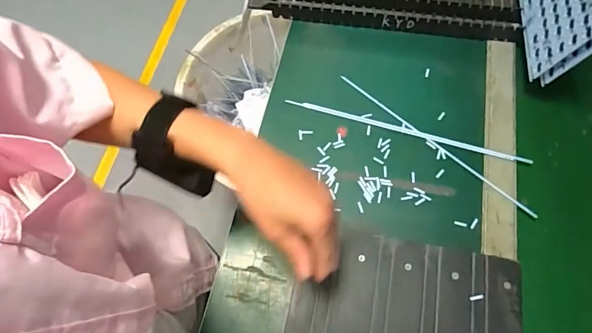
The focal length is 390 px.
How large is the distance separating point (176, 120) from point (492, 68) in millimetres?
464

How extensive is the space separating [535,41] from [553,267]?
30.2 cm

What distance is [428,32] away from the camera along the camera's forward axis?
1.905ft

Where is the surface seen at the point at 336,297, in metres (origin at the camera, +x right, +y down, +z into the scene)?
(0.045, 0.141, 0.431)

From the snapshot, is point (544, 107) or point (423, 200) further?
point (544, 107)

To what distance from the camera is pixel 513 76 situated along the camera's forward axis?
55.5cm

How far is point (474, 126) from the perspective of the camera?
519 millimetres

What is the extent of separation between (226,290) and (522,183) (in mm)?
393

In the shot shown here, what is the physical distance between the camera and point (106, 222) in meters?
0.282

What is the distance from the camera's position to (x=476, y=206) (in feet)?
1.589

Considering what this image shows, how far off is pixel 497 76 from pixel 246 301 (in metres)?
0.458

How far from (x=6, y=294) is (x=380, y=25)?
0.550 metres

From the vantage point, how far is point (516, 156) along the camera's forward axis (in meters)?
0.508

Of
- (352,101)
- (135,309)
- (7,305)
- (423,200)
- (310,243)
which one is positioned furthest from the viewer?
(352,101)

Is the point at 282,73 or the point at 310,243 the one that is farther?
the point at 282,73

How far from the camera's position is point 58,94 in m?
0.280

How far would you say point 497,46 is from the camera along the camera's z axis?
1.881ft

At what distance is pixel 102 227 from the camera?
0.278 m

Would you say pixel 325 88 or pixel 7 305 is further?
pixel 325 88

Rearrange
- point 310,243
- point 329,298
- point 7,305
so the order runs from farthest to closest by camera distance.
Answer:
point 329,298 > point 310,243 > point 7,305

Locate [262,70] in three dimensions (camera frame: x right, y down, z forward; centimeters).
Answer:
(-8.4, -24.2, 98.6)

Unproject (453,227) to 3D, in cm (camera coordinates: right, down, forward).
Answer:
(19.3, 7.4, 47.7)
